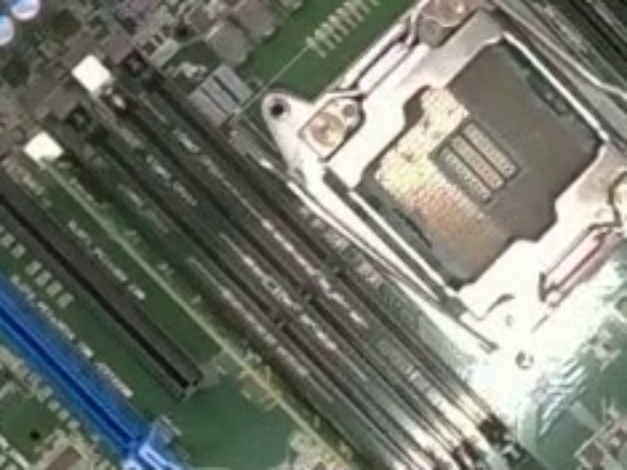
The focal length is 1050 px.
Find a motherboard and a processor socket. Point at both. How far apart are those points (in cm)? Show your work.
Motherboard: pixel (345, 124), depth ~ 27.8 cm
Processor socket: pixel (462, 150), depth ~ 28.2 cm
Difference in the image plane ~ 3.3 cm
Depth difference = 28.2 - 27.8 = 0.4 cm
Total distance = sqrt(difference in the image plane**2 + depth difference**2) = sqrt(3.3**2 + 0.4**2) = 3.3 cm
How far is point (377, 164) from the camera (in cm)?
28.1
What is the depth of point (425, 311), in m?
0.283
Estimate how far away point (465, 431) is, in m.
0.282
